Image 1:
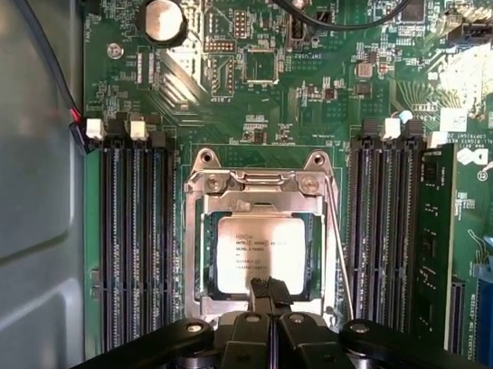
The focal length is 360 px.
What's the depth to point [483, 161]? 181 millimeters.
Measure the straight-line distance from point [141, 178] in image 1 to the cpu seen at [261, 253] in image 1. 70 millimeters.
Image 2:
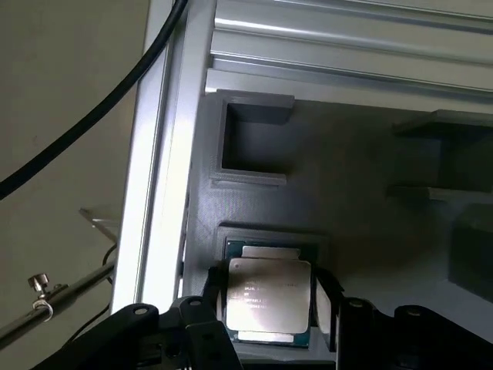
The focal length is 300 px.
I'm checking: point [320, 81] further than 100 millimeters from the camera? Yes.
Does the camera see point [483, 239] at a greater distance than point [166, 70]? No.
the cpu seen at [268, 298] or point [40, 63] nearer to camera The cpu seen at [268, 298].
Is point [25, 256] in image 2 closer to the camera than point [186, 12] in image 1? No.
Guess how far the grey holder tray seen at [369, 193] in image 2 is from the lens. 162 millimeters.
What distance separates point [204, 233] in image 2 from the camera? 164 millimeters.
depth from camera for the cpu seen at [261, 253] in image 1 176 millimeters.
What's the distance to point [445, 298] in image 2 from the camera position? 164 millimeters.
